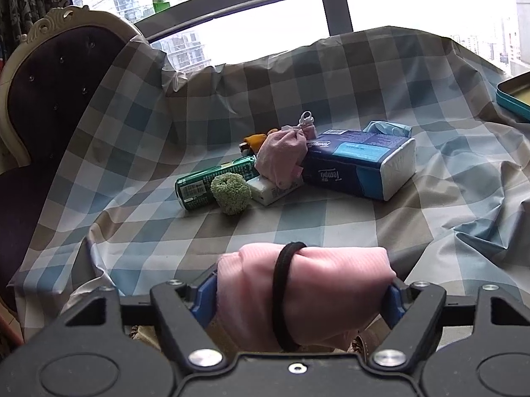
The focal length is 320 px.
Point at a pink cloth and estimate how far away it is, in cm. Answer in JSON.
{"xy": [283, 150], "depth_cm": 43.1}
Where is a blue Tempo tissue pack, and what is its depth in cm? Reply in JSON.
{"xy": [360, 164], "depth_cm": 39.5}
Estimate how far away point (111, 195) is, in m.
0.652
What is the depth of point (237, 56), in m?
0.936
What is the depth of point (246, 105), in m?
0.733
